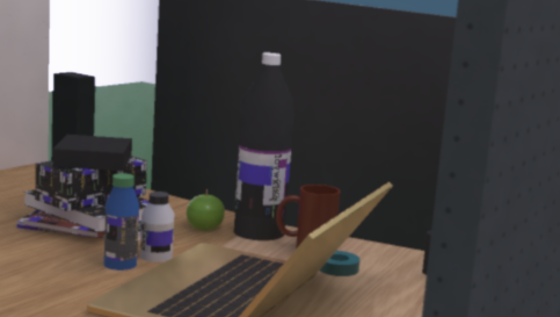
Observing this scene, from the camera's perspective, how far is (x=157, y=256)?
1.368 m

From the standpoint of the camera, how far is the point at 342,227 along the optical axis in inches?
45.48

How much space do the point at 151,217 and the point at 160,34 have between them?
2.957 feet

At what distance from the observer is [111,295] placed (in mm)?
1197

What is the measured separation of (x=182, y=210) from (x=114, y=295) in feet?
1.491

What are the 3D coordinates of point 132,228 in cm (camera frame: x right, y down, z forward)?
(-21.6, 10.3, 132.1)

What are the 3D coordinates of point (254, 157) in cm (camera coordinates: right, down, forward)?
(-4.2, -0.2, 146.5)

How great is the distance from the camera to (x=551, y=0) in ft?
1.208

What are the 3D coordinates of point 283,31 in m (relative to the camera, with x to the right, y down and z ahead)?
(0.008, -0.281, 1.962)

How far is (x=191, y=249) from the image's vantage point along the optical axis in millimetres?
1397

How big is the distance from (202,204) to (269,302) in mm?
402

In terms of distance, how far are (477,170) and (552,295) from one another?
0.160 meters

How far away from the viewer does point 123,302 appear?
1.176m

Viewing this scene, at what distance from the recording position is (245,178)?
4.862ft

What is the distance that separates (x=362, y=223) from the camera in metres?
1.920

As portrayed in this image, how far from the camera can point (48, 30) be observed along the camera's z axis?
1.865 m

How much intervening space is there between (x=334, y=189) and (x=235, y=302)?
0.341m
